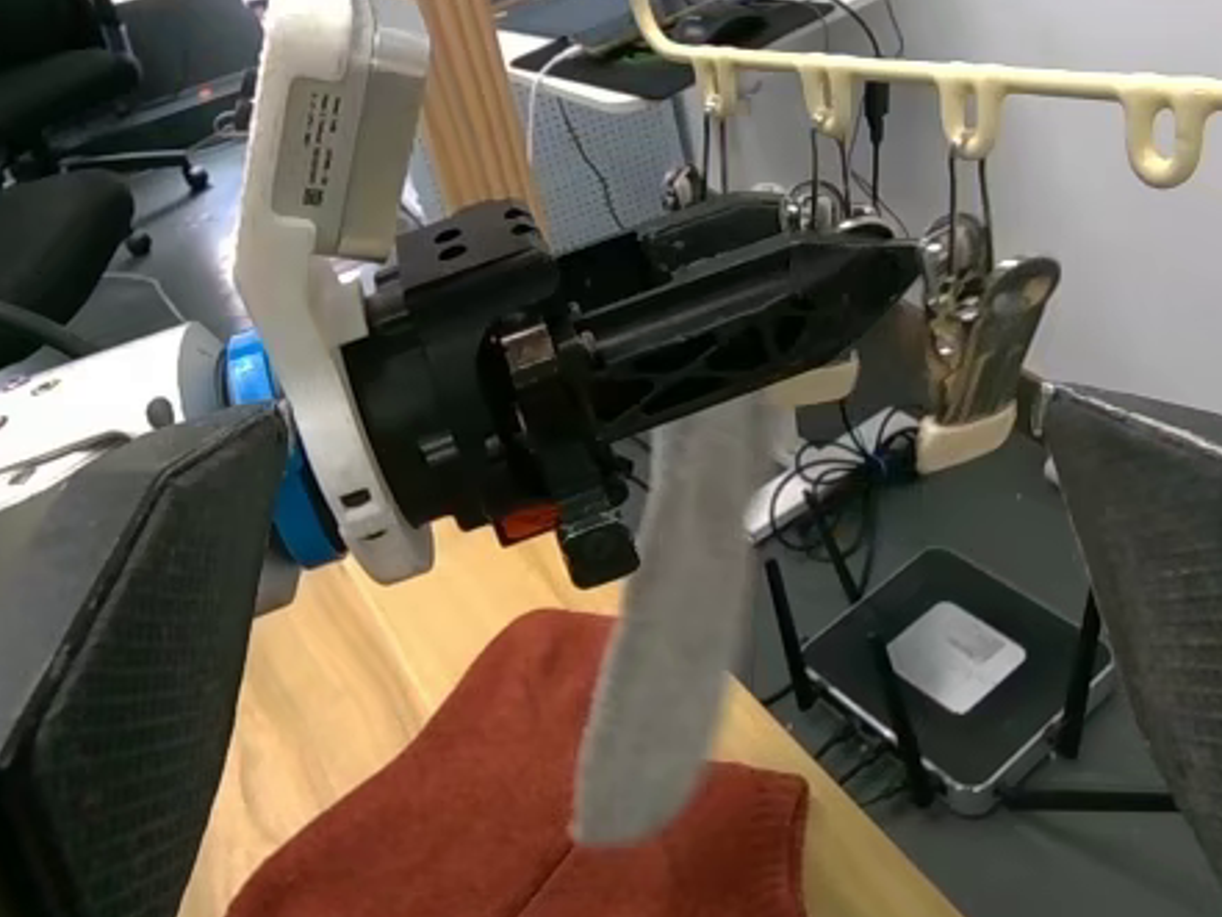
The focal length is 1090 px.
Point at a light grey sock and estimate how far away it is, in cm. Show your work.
Position in the image: (674, 641)
Edge pixels: (625, 609), (741, 636)
Apparent span = sqrt((741 - 625)^2 + (636 - 609)^2) = 119 px
True span ≈ 2.8 cm
Distance from the camera = focal length * true span / apparent span = 1090 * 2.8 / 119 = 25.6 cm
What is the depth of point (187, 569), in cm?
8.1
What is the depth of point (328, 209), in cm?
17.9
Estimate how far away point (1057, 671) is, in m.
1.01
